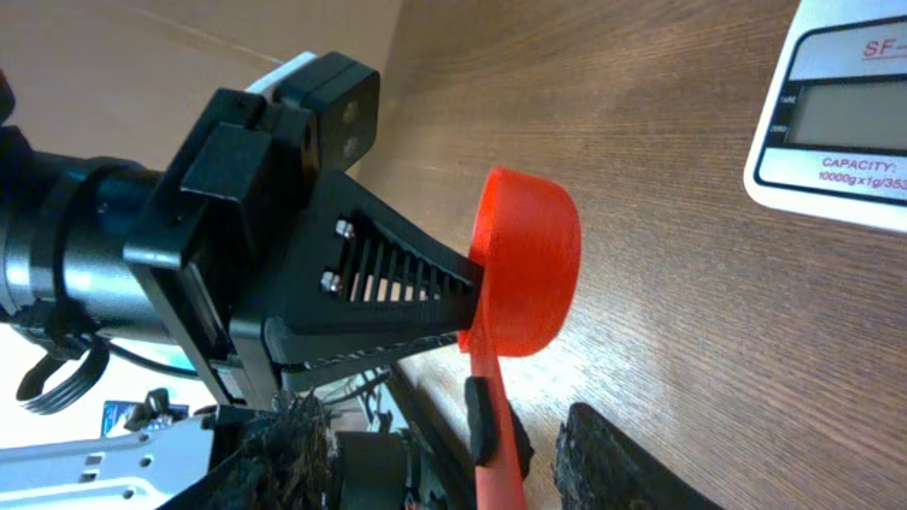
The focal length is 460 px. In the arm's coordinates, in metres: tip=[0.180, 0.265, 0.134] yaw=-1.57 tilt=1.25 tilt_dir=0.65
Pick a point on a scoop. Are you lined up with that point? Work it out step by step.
Scoop: at (525, 248)
Spot straight below the gripper: (506, 426)
Error right in the picture ≈ -0.009 m, ignoring height (the point only appears right of the landing spot because of the viewpoint)
Error up in the picture ≈ 0.050 m
Picture right, in the arm's axes = (cos(yaw), sin(yaw)) = (cos(-1.57), sin(-1.57)) = (0.001, -1.000)
Picture up, in the arm's axes = (-sin(yaw), cos(yaw)) = (1.000, 0.001)
Move = error right × picture right + error up × picture up = -0.009 × (0.001, -1.000) + 0.050 × (1.000, 0.001) = (0.050, 0.009) m
New position = tip + move = (0.180, 0.265) + (0.050, 0.009) = (0.230, 0.274) m
Length of the move = √(0.050² + 0.009²) = 0.051 m
Lined up (within 0.02 m)? 0.051 ≥ 0.02, so no
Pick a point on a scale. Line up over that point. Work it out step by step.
Scale: at (826, 163)
Spot straight below the gripper: (506, 426)
Error right in the picture ≈ 0.036 m
Error up in the picture ≈ 0.087 m
Picture right, in the arm's axes = (cos(yaw), sin(yaw)) = (cos(-1.57), sin(-1.57)) = (0.001, -1.000)
Picture up, in the arm's axes = (-sin(yaw), cos(yaw)) = (1.000, 0.001)
Move = error right × picture right + error up × picture up = 0.036 × (0.001, -1.000) + 0.087 × (1.000, 0.001) = (0.087, -0.036) m
New position = tip + move = (0.180, 0.265) + (0.087, -0.036) = (0.267, 0.229) m
Length of the move = √(0.087² + (-0.036)²) = 0.094 m
Lined up before the move (within 0.02 m)? 0.094 ≥ 0.02, so no
